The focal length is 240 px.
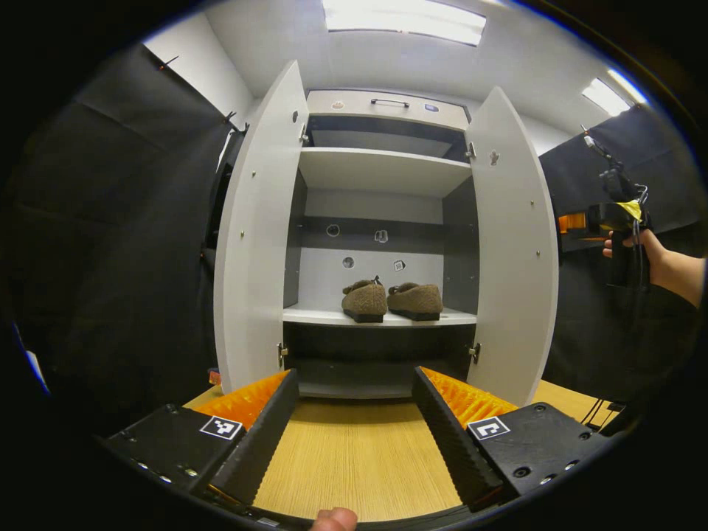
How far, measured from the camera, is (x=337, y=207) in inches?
28.98

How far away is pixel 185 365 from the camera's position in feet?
2.055

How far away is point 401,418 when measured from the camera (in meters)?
0.445

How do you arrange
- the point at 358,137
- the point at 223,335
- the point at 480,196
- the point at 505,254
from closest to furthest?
1. the point at 223,335
2. the point at 505,254
3. the point at 480,196
4. the point at 358,137

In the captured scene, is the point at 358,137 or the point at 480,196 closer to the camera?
the point at 480,196

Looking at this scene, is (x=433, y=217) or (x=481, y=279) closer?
(x=481, y=279)

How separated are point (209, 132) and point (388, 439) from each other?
1334mm

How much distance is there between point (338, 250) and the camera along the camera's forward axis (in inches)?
29.07

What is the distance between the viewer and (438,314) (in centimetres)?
43.5

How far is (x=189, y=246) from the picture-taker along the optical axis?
2.338ft

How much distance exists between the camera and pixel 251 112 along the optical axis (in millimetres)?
1439

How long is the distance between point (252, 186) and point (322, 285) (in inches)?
19.53

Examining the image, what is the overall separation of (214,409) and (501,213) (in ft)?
1.689

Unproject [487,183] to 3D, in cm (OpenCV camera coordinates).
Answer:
(29.7, -21.2, 43.9)

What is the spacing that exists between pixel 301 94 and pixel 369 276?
2.047 feet

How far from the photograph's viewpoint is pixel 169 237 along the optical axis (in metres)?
0.615

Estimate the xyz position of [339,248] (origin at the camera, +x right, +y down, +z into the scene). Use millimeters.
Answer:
(-46, -59, 738)
